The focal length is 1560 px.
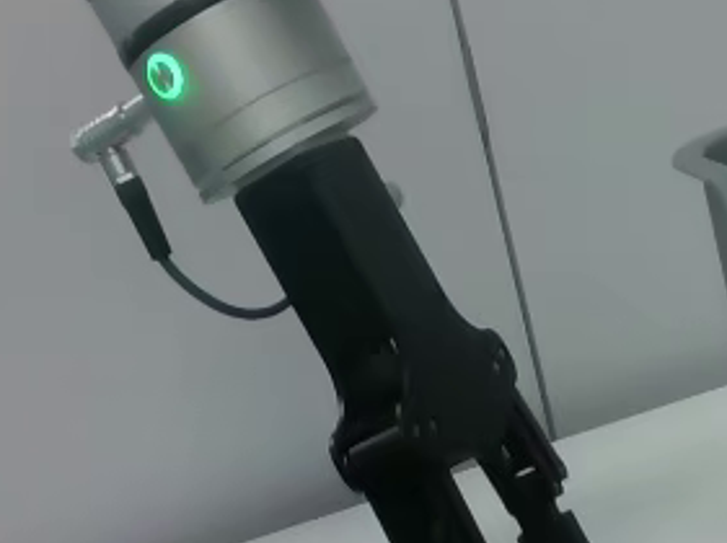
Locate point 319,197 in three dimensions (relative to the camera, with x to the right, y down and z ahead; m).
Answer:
(-0.012, -0.021, 0.441)

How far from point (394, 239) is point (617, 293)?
42.0 centimetres

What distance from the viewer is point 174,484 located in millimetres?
821

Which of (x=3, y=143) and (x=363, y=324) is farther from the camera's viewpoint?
(x=3, y=143)

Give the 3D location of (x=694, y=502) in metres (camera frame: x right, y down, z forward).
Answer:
(0.152, 0.106, 0.710)

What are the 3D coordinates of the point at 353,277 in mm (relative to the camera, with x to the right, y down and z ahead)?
(-3, 2, 442)

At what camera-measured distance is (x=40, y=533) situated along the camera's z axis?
2.667 feet

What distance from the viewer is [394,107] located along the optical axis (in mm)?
806

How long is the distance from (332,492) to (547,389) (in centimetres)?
13.0

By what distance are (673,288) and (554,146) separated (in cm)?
10.6

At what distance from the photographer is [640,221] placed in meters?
0.841

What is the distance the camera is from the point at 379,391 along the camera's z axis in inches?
17.48

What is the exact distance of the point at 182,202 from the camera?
31.24 inches

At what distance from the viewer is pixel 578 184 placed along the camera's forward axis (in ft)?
2.728

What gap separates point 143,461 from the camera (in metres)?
0.816

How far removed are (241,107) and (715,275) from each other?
1.561ft

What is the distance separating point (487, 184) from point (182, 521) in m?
0.239

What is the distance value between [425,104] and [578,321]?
0.147 metres

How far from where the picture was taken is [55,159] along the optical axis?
781 millimetres
